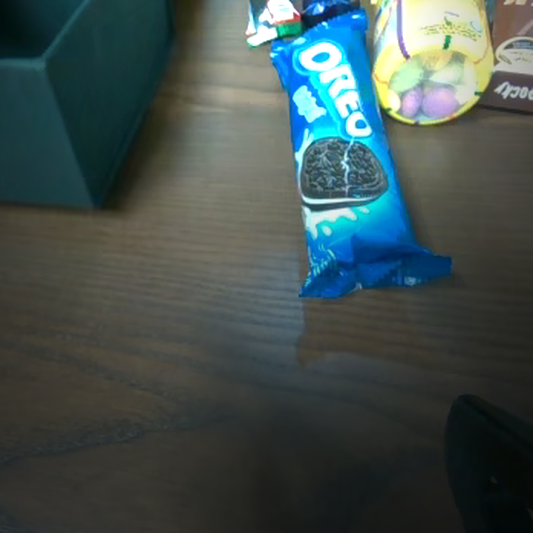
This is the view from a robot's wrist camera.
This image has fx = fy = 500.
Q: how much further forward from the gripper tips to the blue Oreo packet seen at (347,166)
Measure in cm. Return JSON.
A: {"estimate_cm": 13.5}
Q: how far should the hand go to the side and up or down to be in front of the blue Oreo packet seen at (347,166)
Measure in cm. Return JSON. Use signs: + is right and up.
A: {"right_cm": 6.3, "up_cm": 1.8}
